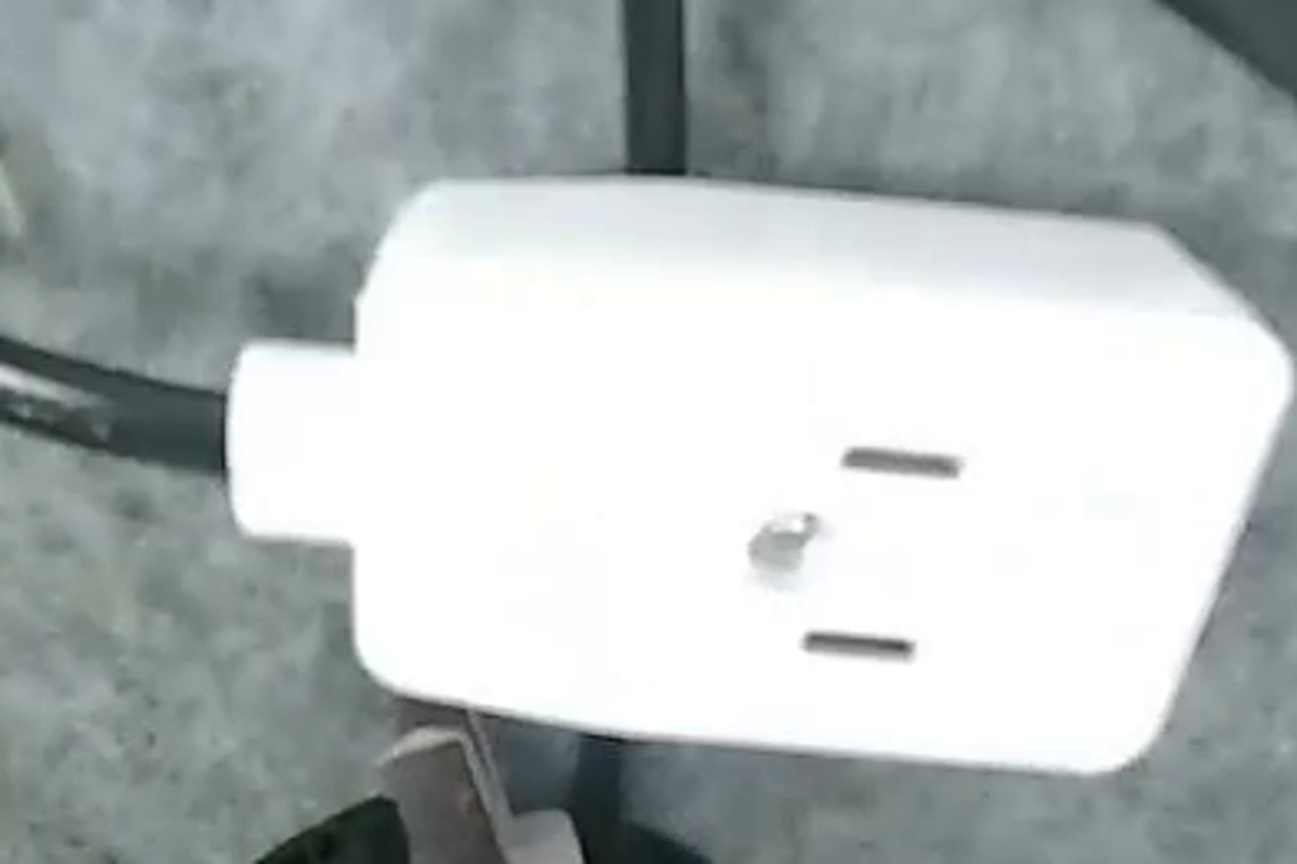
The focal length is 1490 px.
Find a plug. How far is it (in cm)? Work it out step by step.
Position in the image: (673, 458)
Endpoints: (228, 423), (1247, 507)
Span in pixels = sqrt((1247 - 228)**2 + (507 - 423)**2) = 1022 px
True span ~ 5.8 cm
Distance = focal length * true span / span in pixels = 1490 * 5.8 / 1022 = 8.5 cm
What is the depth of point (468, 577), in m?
0.088
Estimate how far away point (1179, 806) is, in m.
0.116
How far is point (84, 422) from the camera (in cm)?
9.7
